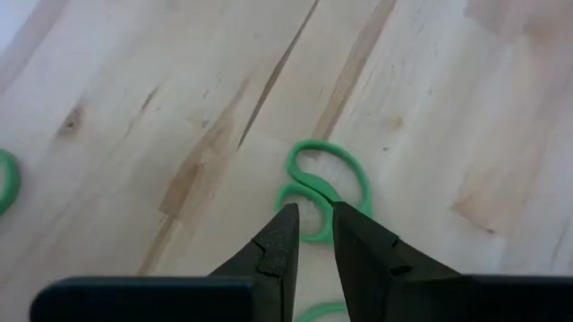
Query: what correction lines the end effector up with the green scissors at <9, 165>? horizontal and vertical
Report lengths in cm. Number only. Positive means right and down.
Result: [-15.2, -0.5]
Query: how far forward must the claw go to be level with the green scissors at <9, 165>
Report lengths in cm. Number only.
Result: 3.9
